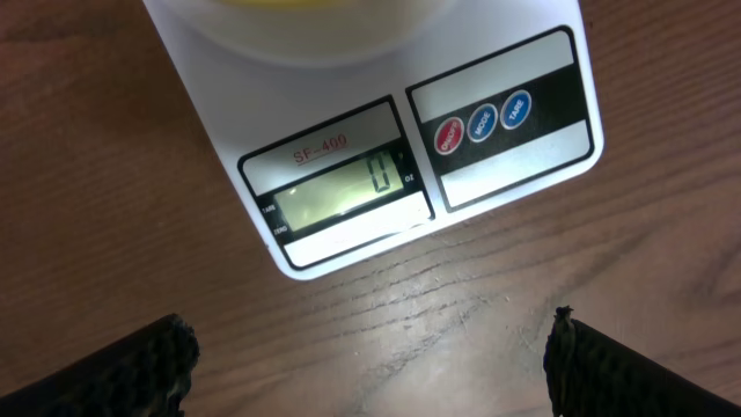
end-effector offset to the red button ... 32 millimeters right / 32 millimeters up / 80 millimeters forward
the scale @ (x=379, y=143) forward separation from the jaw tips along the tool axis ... 78 millimeters
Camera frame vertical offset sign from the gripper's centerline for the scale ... Up
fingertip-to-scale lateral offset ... 3 millimeters right
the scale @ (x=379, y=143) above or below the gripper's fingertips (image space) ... Above
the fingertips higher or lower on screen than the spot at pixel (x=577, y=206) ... Lower
